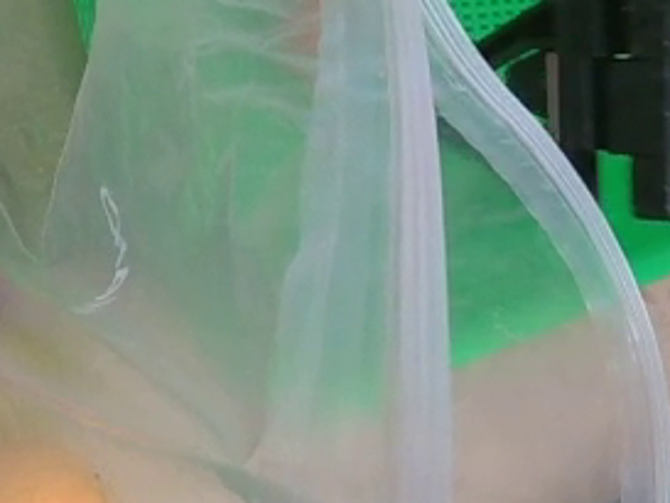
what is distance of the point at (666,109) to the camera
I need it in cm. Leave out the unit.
25.5

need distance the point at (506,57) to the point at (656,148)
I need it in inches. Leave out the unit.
2.4

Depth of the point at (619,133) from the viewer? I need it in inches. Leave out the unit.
10.4

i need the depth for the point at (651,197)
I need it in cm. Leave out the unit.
26.3

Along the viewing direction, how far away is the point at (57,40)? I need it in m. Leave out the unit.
0.390

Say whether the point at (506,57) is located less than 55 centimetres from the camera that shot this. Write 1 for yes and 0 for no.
1

